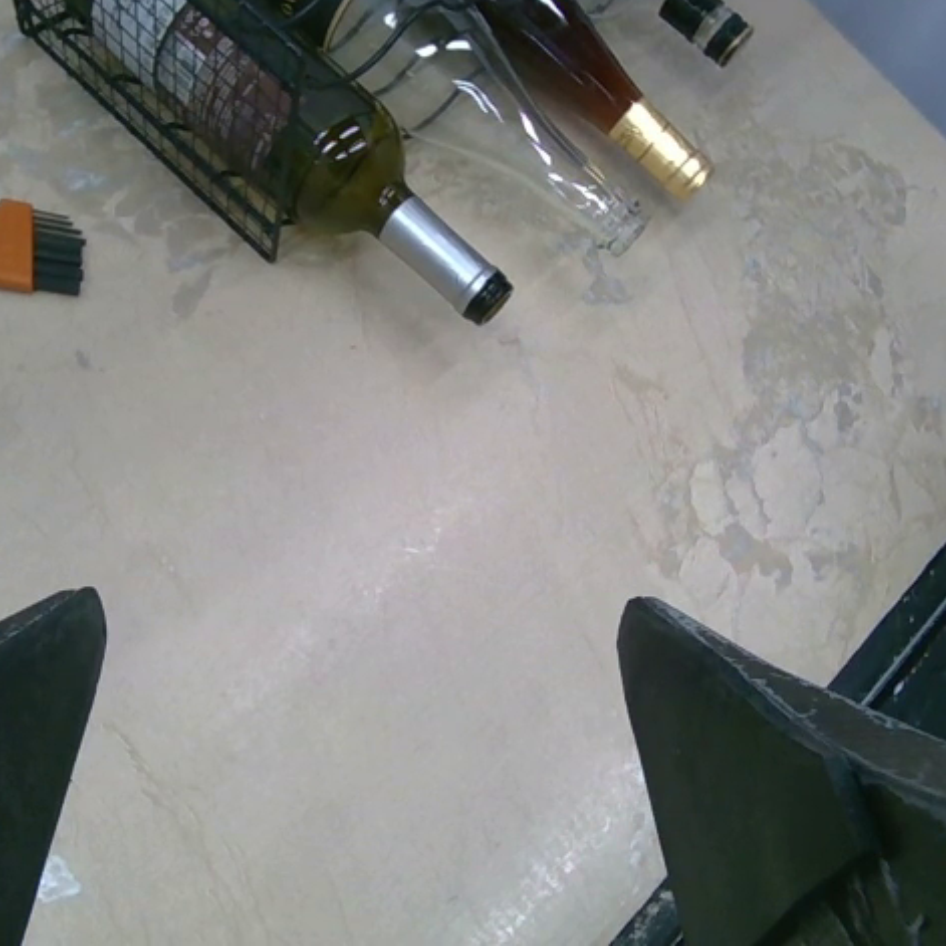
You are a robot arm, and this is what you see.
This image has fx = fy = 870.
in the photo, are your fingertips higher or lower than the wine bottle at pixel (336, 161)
lower
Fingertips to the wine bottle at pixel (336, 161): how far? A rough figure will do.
approx. 325 millimeters
